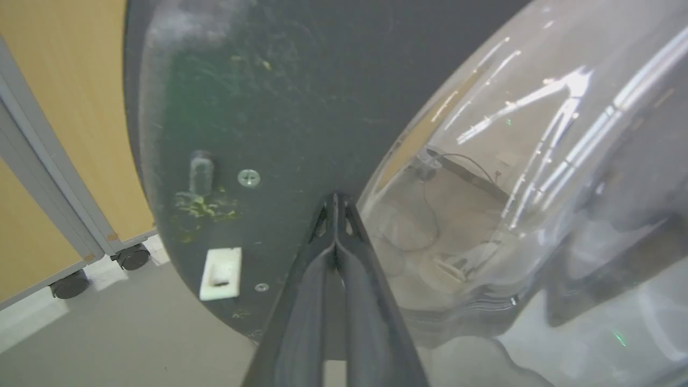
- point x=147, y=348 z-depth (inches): 20.0
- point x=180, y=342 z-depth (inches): 20.6
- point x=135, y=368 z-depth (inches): 18.8
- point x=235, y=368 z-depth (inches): 19.6
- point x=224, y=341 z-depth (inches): 21.0
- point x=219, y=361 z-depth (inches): 19.8
